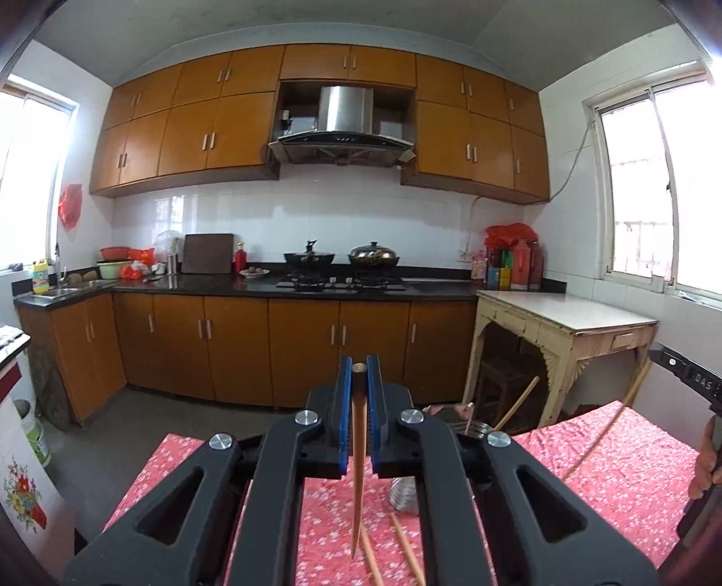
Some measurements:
(1) The surface at [591, 327] or the ribbed metal utensil holder, which one's closer?
Solution: ribbed metal utensil holder
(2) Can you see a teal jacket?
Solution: No.
